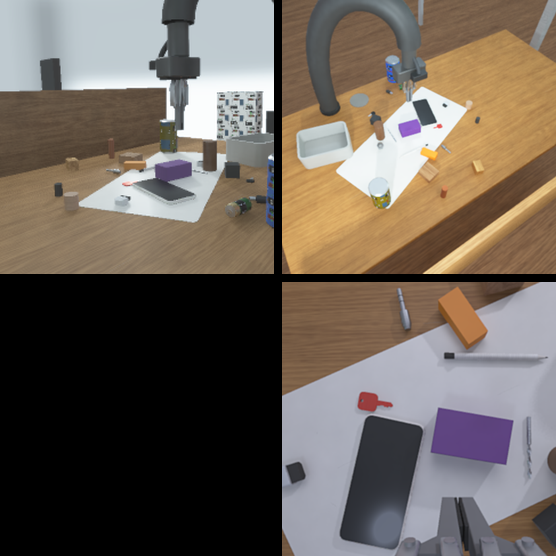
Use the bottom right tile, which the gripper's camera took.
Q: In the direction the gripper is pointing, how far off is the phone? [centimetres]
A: 12.5 cm
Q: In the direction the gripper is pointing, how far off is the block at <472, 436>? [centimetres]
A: 9.6 cm
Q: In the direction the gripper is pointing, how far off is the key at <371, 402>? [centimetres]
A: 13.0 cm
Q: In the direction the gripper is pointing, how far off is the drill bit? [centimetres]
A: 13.0 cm
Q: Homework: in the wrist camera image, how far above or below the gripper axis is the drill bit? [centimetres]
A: up: 3.3 cm
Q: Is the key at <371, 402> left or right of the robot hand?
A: left
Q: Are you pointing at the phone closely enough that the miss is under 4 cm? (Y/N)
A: N
